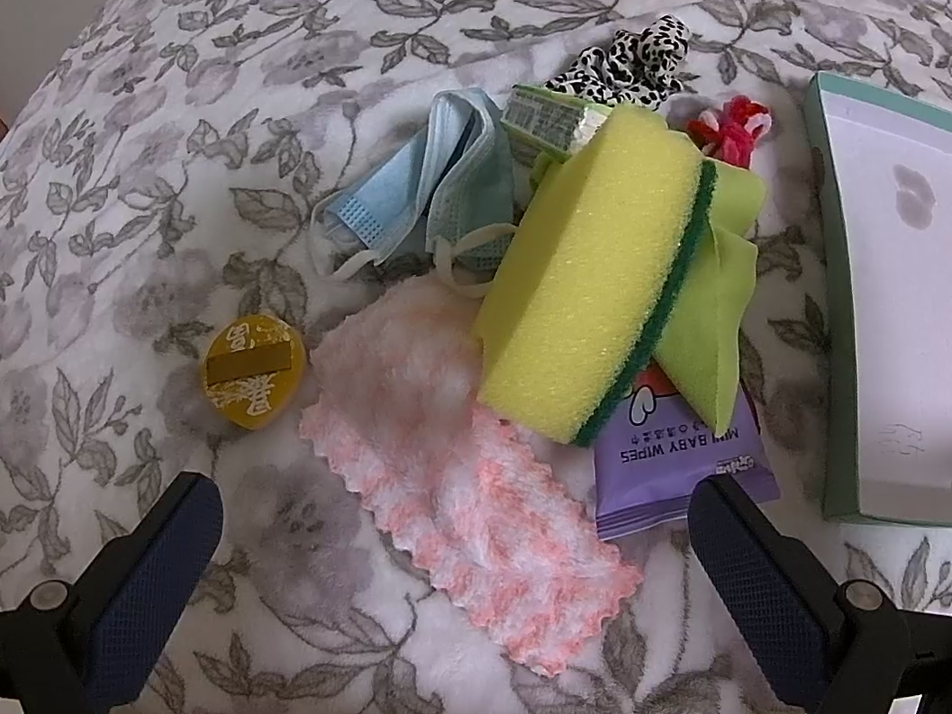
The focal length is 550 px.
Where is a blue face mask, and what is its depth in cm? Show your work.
Location: (446, 186)
Edges: (353, 185), (512, 178)
Size in the image = √((512 - 353)² + (185 - 178)²) = 159 px
Actual size ≈ 7.3 cm
Depth = focal length × actual size / size in the image = 550 × 7.3 / 159 = 25.3 cm
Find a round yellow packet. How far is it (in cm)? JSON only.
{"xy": [256, 357], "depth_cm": 23.5}
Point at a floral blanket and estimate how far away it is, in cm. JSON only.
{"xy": [140, 211], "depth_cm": 31.3}
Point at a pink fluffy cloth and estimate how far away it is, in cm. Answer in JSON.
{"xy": [441, 471], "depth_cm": 18.5}
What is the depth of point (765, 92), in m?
0.270
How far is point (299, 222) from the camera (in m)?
0.283
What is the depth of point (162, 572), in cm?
7.9
